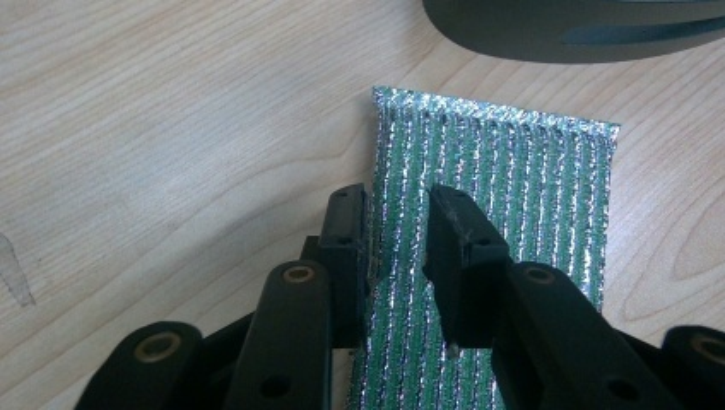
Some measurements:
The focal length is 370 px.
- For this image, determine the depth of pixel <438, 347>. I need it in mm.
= 124
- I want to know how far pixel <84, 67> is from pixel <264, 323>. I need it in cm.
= 13.9
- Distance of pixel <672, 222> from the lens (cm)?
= 15.0
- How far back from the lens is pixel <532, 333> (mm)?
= 60
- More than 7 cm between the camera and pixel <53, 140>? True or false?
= True.
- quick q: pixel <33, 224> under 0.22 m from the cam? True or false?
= True.
